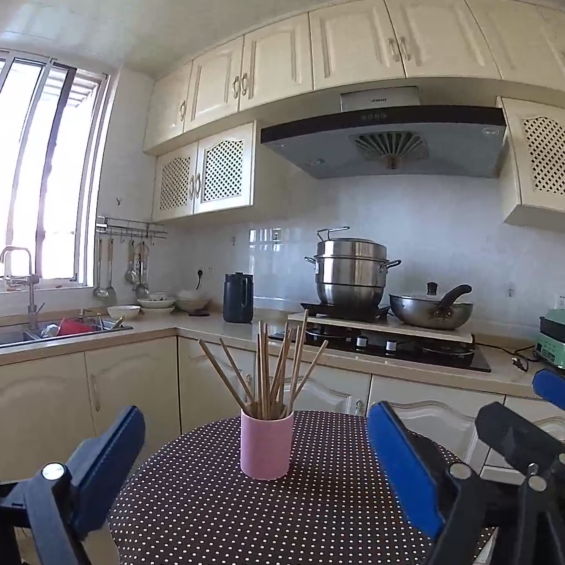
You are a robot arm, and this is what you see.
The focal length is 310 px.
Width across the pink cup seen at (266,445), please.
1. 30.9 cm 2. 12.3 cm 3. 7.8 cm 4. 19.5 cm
3
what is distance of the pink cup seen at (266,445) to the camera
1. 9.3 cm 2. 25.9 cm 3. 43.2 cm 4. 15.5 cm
3
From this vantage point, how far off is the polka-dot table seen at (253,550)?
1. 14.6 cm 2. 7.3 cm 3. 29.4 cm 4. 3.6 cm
3
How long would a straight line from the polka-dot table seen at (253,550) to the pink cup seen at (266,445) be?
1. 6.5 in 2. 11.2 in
1
